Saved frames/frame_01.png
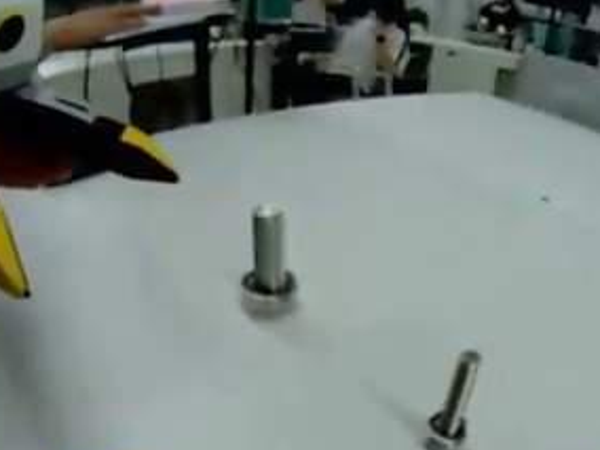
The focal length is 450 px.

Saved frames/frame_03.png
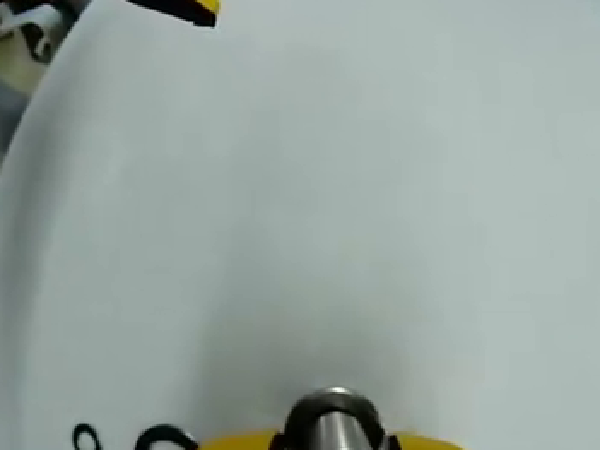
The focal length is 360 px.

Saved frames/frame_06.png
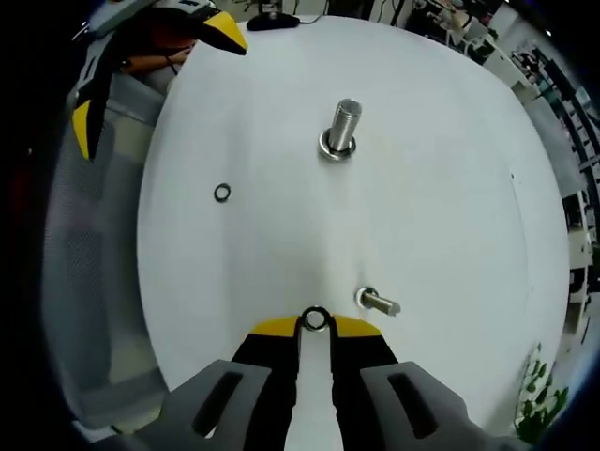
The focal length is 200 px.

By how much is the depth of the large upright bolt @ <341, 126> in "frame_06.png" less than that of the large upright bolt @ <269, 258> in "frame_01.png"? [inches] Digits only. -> 4.9
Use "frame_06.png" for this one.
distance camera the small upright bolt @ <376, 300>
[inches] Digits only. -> 5.0
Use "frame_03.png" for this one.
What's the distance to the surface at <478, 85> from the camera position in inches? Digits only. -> 6.8
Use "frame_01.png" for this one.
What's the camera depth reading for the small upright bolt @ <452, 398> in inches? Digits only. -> 6.9
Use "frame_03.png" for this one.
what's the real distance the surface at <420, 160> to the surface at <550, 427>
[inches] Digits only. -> 5.4
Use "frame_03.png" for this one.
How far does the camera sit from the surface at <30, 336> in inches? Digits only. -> 5.6
